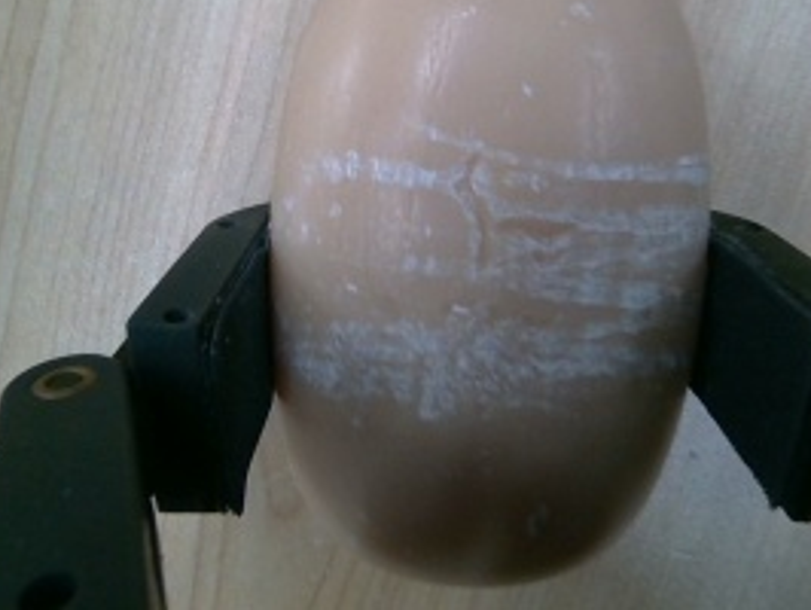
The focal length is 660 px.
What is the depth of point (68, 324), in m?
0.108
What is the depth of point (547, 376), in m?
0.071
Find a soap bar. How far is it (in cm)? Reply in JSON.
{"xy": [492, 245], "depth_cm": 6.8}
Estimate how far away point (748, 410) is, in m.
0.076
